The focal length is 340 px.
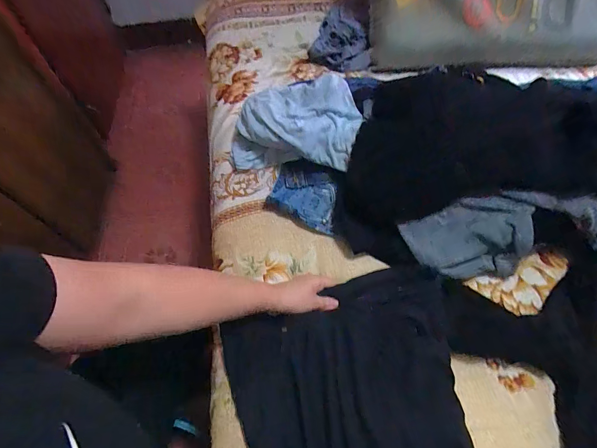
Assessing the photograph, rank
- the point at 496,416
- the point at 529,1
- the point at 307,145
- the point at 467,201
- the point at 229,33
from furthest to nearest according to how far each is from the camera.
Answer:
the point at 229,33, the point at 529,1, the point at 307,145, the point at 467,201, the point at 496,416

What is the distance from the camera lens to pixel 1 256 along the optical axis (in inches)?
10.24

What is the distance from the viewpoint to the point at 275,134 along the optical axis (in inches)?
24.39

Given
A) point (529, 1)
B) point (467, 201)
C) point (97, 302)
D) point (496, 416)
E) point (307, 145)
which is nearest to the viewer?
point (97, 302)

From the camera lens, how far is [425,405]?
1.562 feet

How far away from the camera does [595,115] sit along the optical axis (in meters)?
0.564

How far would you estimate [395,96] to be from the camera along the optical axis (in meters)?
0.592

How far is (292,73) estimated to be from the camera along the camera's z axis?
0.816 m

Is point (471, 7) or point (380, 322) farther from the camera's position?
point (471, 7)

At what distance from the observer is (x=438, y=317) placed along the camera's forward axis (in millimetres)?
501

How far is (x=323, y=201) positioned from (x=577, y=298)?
41.1 cm

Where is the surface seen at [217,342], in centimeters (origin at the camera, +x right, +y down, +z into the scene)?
(-12.4, 18.1, 51.6)

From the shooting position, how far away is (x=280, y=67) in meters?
0.826

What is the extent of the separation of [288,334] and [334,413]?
133 mm

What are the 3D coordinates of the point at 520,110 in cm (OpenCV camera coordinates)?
(38.3, -19.6, 57.2)

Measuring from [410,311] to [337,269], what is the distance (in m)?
0.131

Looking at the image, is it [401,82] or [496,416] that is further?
[401,82]

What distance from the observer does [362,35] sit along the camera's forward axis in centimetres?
82.9

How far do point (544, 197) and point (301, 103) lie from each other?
1.412 ft

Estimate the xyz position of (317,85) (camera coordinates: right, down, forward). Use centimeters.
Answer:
(3.5, -25.8, 61.9)

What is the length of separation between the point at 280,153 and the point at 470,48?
1.946 ft

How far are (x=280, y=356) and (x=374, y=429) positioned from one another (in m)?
0.169
